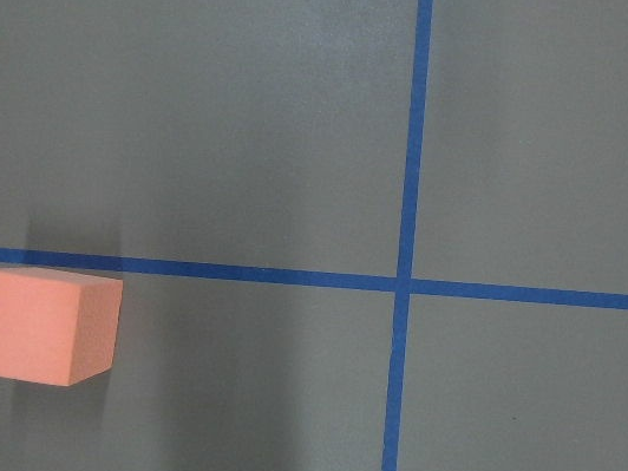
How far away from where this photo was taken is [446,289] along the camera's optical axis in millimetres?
368

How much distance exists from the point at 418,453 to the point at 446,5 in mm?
308

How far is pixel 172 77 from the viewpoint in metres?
0.384

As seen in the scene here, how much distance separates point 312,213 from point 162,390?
0.523 feet

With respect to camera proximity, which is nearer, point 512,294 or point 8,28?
point 512,294

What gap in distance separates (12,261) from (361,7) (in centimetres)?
29.9

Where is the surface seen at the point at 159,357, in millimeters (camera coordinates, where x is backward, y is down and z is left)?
(-376, 84, 106)

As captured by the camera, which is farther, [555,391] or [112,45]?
[112,45]

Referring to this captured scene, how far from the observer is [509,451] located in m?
0.361

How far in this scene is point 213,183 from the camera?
0.379m

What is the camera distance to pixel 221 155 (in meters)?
0.380

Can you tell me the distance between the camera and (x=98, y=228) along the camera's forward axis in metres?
0.382

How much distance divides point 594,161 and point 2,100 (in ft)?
1.349

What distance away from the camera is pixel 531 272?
36.6 cm

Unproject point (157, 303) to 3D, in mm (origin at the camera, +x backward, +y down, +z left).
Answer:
(-377, 47, 108)

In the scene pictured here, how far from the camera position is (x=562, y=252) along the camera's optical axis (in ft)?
1.198

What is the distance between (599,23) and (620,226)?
14.0cm

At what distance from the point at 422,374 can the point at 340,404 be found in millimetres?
59

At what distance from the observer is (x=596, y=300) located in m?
0.363

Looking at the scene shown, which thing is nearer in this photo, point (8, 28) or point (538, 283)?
point (538, 283)

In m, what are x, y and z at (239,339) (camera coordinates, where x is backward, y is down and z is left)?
(-0.373, 0.071, 0.051)
